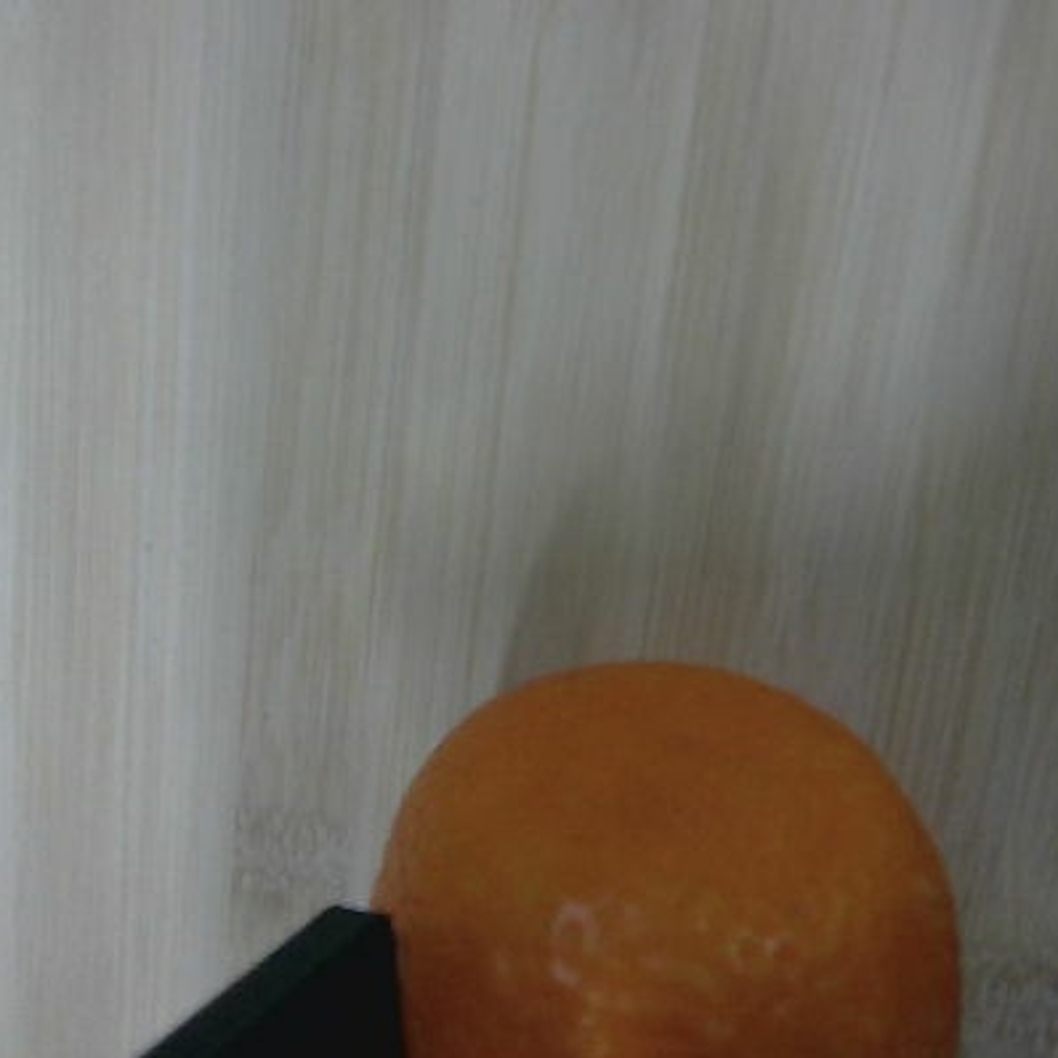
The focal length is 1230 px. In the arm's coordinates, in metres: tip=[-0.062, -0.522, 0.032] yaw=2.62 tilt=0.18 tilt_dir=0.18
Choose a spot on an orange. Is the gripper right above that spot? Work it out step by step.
Orange: at (679, 881)
Spot straight below the gripper: (735, 803)
Gap right in the image ~ -0.002 m
Gap up in the image ~ 0.023 m (as if seen from straight overhead; perspective puts the point's pixel below the landing spot)
Image right, in the arm's axes = (cos(yaw), sin(yaw)) = (cos(2.62), sin(2.62)) = (-0.867, 0.498)
Image up, in the arm's axes = (-sin(yaw), cos(yaw)) = (-0.498, -0.867)
Move = gap right * image right + gap up * image up = -0.002 * (-0.867, 0.498) + 0.023 * (-0.498, -0.867) = (-0.010, -0.021) m
New position = tip + move = (-0.062, -0.522) + (-0.010, -0.021) = (-0.072, -0.543) m
Length of the move = sqrt((-0.010)**2 + (-0.021)**2) = 0.023 m
Lined up (within 0.02 m)? 0.023 >= 0.02, so no
